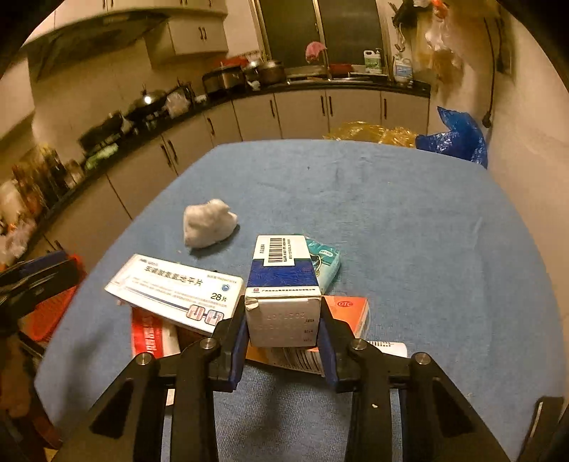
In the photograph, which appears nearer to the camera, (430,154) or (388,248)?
(388,248)

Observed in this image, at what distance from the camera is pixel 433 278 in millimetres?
175

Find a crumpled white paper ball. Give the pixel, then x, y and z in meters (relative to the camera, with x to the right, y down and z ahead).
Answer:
(208, 224), at (-0.077, -0.022, 0.225)

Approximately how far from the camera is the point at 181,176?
1.414 ft

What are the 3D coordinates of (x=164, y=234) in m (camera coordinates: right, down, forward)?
(-0.170, -0.016, 0.288)

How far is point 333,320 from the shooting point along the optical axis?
9.4 cm

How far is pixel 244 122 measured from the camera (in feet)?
4.881

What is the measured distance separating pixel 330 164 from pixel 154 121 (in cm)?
125.0

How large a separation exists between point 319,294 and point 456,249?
0.212 meters

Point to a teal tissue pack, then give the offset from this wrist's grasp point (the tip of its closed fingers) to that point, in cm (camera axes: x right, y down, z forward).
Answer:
(325, 259), offset (4.0, -2.3, 6.5)

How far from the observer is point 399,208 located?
253 millimetres

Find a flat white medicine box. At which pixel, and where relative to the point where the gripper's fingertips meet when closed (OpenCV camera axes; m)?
(178, 288), offset (-0.075, -0.005, 0.014)

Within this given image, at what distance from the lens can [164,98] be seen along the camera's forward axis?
99.5 centimetres

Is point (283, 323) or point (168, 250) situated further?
point (168, 250)

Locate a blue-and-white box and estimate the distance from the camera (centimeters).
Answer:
(283,277), 10.7 centimeters

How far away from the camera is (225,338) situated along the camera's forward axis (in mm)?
80

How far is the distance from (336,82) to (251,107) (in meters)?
0.649

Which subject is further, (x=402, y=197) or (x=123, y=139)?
(x=123, y=139)

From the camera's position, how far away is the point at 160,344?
13.6 cm

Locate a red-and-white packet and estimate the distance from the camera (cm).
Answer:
[149, 334], 14.2 cm

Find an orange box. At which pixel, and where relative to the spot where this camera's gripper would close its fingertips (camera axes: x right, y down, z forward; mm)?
[350,313], offset (40, 4, -10)

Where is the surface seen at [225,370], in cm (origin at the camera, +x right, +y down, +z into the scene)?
(-1.9, 4.4, 6.6)

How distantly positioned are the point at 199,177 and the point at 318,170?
0.233 m
